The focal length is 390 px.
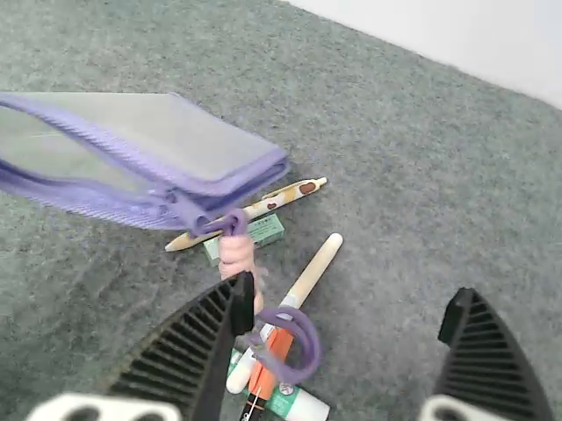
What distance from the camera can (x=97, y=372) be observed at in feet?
0.814

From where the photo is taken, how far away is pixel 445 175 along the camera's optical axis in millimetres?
369

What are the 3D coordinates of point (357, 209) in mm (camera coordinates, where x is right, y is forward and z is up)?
(58, 337, 1)

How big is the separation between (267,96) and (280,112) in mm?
25

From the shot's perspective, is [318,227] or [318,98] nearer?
[318,227]

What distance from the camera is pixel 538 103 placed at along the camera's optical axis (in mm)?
442

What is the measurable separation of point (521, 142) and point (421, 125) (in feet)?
0.339

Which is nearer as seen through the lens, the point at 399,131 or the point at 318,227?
the point at 318,227

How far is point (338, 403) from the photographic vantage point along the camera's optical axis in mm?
254

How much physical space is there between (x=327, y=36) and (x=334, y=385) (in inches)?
14.94

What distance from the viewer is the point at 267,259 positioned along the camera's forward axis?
0.302 m

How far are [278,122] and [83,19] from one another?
24.9 cm

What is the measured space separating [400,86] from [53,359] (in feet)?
1.307

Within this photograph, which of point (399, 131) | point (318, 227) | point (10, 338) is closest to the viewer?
point (10, 338)

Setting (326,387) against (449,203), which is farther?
(449,203)

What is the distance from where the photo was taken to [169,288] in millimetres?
281

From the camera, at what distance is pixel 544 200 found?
0.367 meters

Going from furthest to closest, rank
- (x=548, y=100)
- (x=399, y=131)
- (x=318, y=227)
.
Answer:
1. (x=548, y=100)
2. (x=399, y=131)
3. (x=318, y=227)

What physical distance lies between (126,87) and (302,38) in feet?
0.667

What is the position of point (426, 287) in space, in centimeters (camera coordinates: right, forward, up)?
(10.5, 30.5, -5.9)

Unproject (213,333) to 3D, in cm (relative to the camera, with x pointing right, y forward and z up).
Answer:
(-1.9, 9.7, -3.0)

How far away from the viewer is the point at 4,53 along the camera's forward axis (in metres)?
0.388

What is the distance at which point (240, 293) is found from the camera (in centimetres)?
11.2
